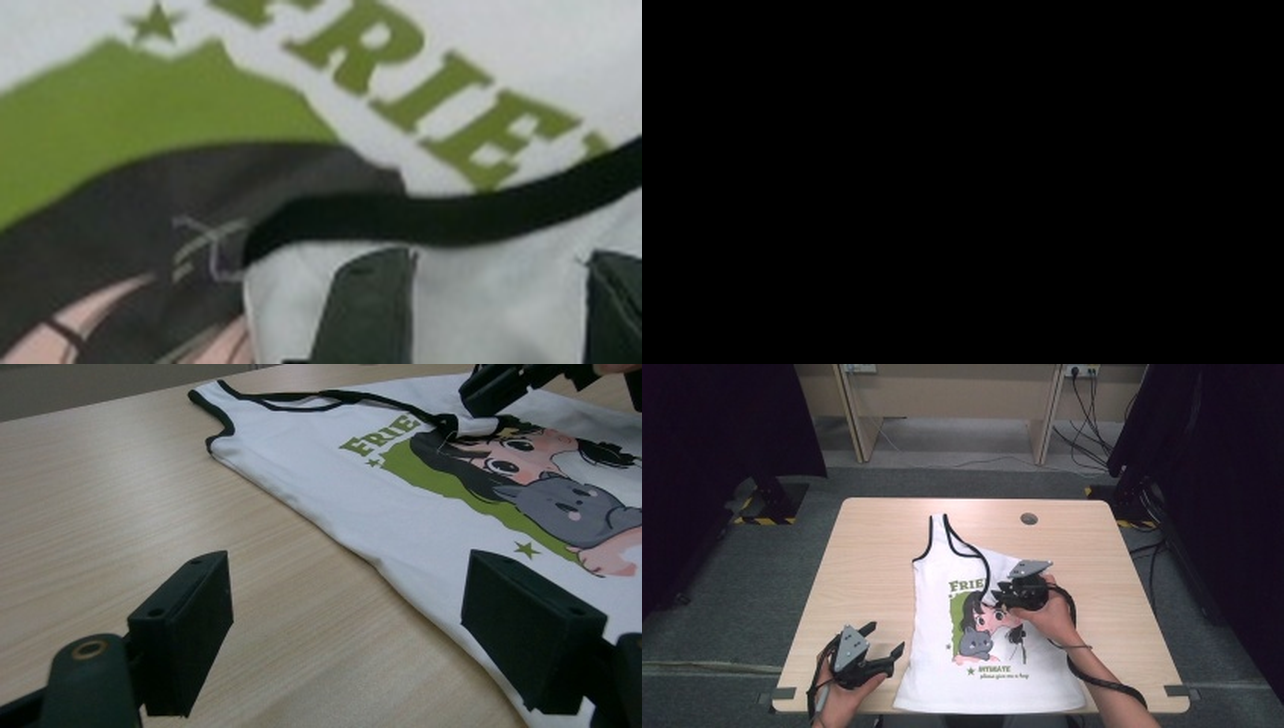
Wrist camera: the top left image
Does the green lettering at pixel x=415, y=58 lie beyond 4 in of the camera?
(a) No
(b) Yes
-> (b)
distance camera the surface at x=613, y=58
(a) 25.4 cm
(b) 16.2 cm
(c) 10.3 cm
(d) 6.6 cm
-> (b)
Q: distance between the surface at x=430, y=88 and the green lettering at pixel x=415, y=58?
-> 0.9 cm
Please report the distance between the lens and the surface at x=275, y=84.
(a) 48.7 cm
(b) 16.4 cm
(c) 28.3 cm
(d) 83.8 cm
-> (b)
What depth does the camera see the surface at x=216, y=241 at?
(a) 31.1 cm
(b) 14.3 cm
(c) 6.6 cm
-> (b)
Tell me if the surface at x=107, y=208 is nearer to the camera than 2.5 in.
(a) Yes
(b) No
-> (b)
